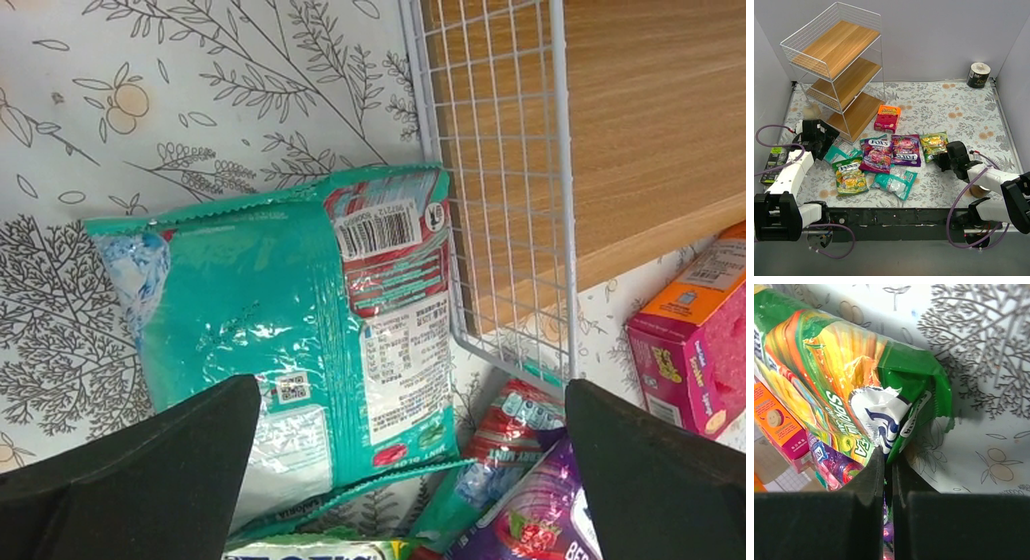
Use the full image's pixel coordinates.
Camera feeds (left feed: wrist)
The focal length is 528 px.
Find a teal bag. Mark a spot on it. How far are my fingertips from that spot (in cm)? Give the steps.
Where the fingertips would meet: pixel (409, 391), depth ~ 14.9 cm
Teal bag: pixel (265, 336), depth ~ 19.1 cm
Forward = object depth - fingertip depth = 19.1 - 14.9 = 4.2 cm
Right of the fingertips ~ -5.3 cm
Down from the fingertips ~ -1.5 cm
Total distance = sqrt(forward**2 + right**2 + down**2) = sqrt(4.2**2 + (-5.3)**2 + (-1.5)**2) = 6.9 cm
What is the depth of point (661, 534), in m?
0.092
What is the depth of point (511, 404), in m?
0.276
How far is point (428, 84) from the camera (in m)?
0.213
